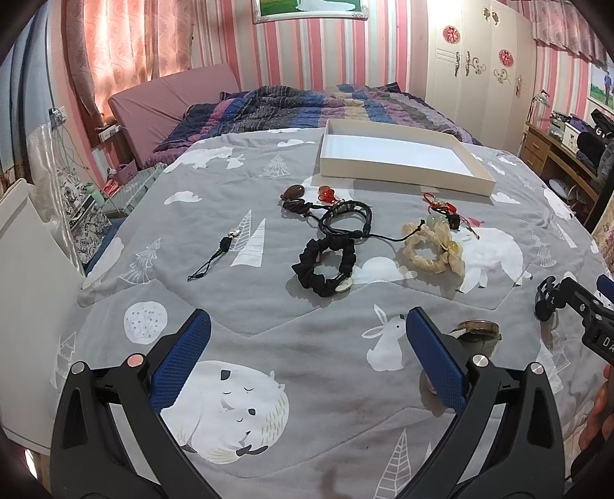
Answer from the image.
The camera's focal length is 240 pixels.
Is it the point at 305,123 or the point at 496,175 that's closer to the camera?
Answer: The point at 496,175.
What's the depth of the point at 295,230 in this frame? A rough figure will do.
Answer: 294 mm.
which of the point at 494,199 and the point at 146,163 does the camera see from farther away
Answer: The point at 146,163.
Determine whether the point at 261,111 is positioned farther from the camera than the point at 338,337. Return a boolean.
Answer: True
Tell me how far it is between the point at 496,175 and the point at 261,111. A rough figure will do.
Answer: 1612 mm.
